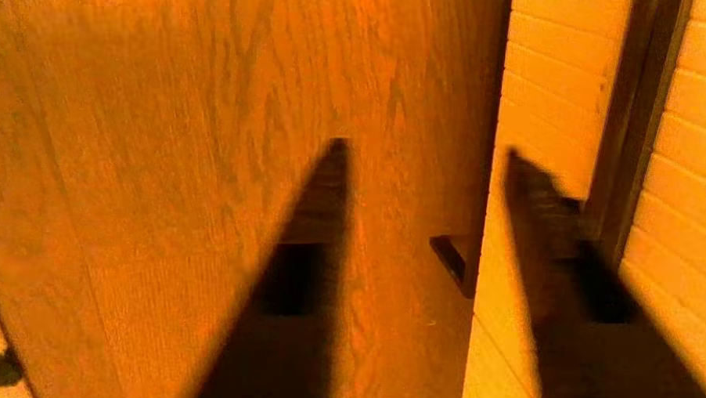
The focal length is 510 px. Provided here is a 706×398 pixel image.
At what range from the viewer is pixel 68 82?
1.367 feet

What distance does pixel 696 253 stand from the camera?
0.226 meters

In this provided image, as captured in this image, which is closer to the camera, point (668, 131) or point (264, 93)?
point (668, 131)

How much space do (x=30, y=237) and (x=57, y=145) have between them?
0.093 m

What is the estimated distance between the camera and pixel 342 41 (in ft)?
1.480

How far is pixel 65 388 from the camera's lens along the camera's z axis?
54.6cm

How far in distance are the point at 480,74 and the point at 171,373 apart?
461 millimetres

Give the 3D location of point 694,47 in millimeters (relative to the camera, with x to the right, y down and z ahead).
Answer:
(150, -67, 212)

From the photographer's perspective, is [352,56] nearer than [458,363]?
Yes

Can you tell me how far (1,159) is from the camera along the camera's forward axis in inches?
16.90

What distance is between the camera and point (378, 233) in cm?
55.6

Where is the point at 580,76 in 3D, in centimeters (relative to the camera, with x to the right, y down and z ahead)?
(13.5, -7.3, 29.0)

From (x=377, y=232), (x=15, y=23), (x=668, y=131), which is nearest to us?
(x=668, y=131)

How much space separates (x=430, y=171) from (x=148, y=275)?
0.304 m

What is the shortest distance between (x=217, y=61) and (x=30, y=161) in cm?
17.7

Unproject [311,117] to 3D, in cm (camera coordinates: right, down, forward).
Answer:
(-3.9, -7.7, 47.7)

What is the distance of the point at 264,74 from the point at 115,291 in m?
0.261

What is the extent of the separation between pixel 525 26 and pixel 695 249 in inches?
7.17

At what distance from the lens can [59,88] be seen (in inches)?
16.41

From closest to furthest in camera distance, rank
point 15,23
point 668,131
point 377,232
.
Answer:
point 668,131 → point 15,23 → point 377,232

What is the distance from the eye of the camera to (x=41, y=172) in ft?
1.449

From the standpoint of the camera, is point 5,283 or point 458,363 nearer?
point 5,283

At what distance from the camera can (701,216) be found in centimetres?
22.1
